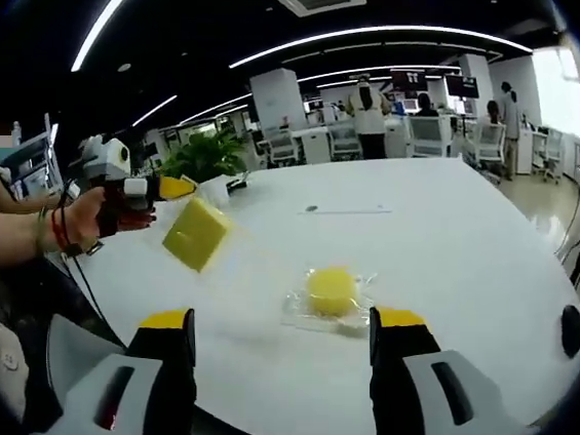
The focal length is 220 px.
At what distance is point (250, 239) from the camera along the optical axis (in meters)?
0.592

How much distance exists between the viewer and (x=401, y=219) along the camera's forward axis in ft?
1.691

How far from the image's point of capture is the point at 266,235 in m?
0.597

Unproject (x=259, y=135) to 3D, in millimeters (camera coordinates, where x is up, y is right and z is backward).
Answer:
(2179, -808, -5453)

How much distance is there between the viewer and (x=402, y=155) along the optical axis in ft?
9.249

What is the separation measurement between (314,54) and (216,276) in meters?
5.744

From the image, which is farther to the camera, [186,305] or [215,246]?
[186,305]

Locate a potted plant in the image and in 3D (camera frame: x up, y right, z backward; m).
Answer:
[203,157], at (0.236, -0.336, -0.778)

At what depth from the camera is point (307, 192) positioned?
0.835 m

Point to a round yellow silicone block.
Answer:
[333, 289]

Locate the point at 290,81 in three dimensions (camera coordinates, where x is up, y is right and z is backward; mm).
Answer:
(3727, 36, -5104)

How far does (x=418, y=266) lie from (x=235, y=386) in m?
0.373

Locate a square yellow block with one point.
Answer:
[196, 233]

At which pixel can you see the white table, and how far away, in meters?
(442, 250), 0.369 meters

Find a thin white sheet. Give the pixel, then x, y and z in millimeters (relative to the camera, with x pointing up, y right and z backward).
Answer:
(346, 210), at (20, 167, -628)

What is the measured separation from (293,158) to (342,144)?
2.700ft

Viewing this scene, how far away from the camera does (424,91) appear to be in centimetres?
248.0

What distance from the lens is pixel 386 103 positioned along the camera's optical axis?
7.750ft

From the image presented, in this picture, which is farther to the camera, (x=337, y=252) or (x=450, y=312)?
(x=337, y=252)

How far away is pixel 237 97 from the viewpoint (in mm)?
5379

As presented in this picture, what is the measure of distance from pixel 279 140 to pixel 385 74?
14.901ft

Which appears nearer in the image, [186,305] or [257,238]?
[186,305]
